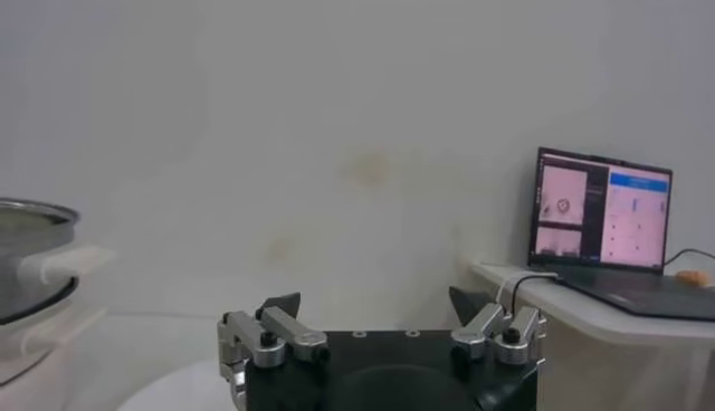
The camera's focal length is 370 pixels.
As seen in the photo, which lies farther from the camera: the laptop at (603, 212) or point (50, 177)? Answer in a sentence.
=> I think the laptop at (603, 212).
As seen in the photo, which lies farther from the camera: point (695, 66) or point (296, 228)? Answer in a sentence.
=> I think point (695, 66).
As seen in the photo, which lies farther from the camera: point (24, 353) or point (32, 68)? Answer in a sentence.
=> I think point (32, 68).
Is point (112, 193) more distant from the camera than 1 m? Yes or no?
=> no
I'm wondering how far point (32, 68) is from the laptop at (603, 212). I need it in metres. Tell me briefly.
=> Straight line: 1.118 m.
What is the distance between point (695, 66) and point (24, 353), measured point to point (metres)? Tell me briefly.
=> Around 1.262 m.
